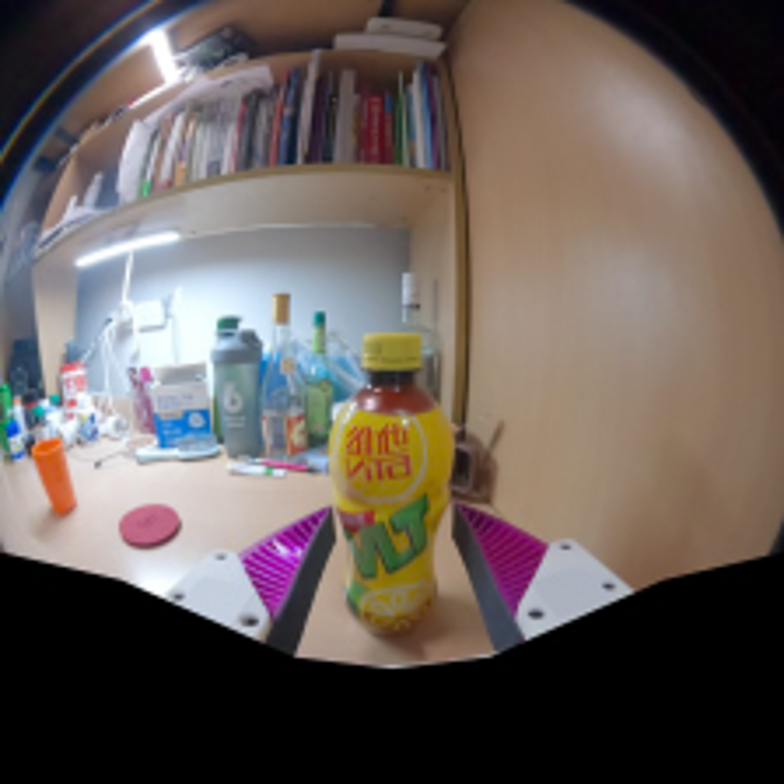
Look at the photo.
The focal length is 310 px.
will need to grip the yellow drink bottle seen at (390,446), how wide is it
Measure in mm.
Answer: Somewhere near 57 millimetres.
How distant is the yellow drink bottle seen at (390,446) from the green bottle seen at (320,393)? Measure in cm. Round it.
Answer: Around 41 centimetres.
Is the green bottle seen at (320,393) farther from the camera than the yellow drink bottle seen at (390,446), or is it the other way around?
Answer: The green bottle, I'd say.
